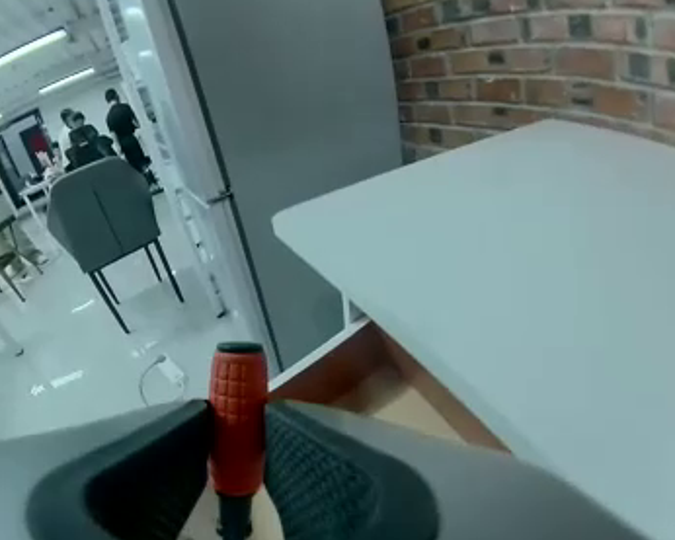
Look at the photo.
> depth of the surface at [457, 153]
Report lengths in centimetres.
Approx. 37.7cm.
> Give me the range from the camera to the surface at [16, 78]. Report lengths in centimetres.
Approx. 188.6cm.
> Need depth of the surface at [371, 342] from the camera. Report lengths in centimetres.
Approx. 37.0cm.
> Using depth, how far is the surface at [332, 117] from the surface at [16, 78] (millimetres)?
Approx. 4839mm.
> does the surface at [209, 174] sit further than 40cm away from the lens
Yes.
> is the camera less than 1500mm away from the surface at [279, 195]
Yes.
